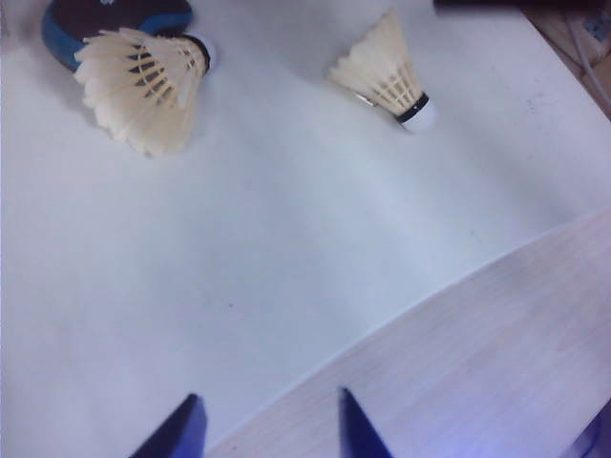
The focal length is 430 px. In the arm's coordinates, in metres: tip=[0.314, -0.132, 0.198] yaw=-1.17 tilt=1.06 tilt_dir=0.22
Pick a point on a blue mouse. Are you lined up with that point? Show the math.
Blue mouse: pixel (105, 14)
Where the gripper would land if lowered vertically: (202, 444)
Error right in the picture ≈ -0.088 m
Error up in the picture ≈ 0.206 m
Picture right, in the arm's axes = (cos(yaw), sin(yaw)) = (cos(-1.17), sin(-1.17)) = (0.390, -0.921)
Picture up, in the arm's axes = (-sin(yaw), cos(yaw)) = (0.921, 0.390)
Move = error right × picture right + error up × picture up = -0.088 × (0.390, -0.921) + 0.206 × (0.921, 0.390) = (0.155, 0.161) m
Goal = tip + move = (0.314, -0.132) + (0.155, 0.161) = (0.469, 0.029) m
Length of the move = √(0.155² + 0.161²) = 0.223 m
Lined up (within 0.02 m)? 0.223 ≥ 0.02, so no
